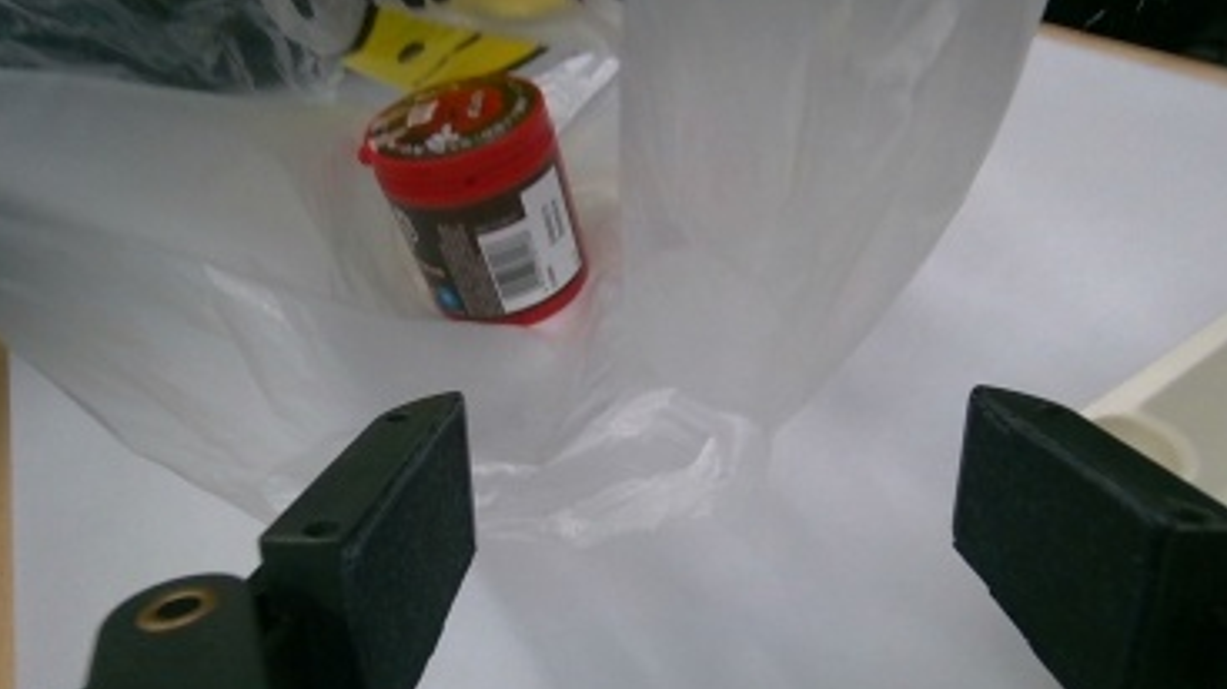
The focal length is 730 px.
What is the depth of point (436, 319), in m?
0.292
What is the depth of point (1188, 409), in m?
0.146
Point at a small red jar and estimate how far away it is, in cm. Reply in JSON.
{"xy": [483, 199], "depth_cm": 25.0}
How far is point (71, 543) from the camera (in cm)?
24.3
